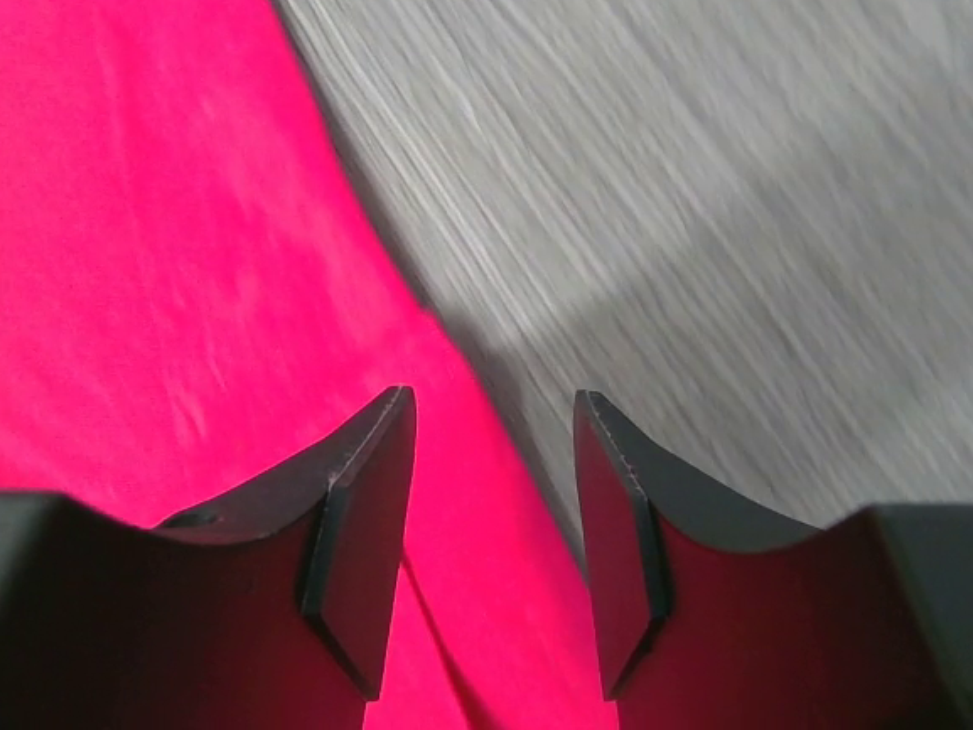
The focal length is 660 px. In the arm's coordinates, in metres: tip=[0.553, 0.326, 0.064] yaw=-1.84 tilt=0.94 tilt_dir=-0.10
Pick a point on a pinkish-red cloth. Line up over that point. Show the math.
Pinkish-red cloth: at (184, 299)
Spot straight below the gripper: (523, 394)
Offset right in the picture ≈ -0.110 m
Offset up in the picture ≈ 0.028 m
Picture right, in the arm's axes = (cos(yaw), sin(yaw)) = (cos(-1.84), sin(-1.84)) = (-0.266, -0.964)
Picture up, in the arm's axes = (-sin(yaw), cos(yaw)) = (0.964, -0.266)
Move = offset right × picture right + offset up × picture up = -0.110 × (-0.266, -0.964) + 0.028 × (0.964, -0.266) = (0.056, 0.099) m
Target = tip + move = (0.553, 0.326) + (0.056, 0.099) = (0.609, 0.425) m
Distance to move = √(0.056² + 0.099²) = 0.114 m
Already lined up (within 0.02 m)? 0.114 ≥ 0.02, so no
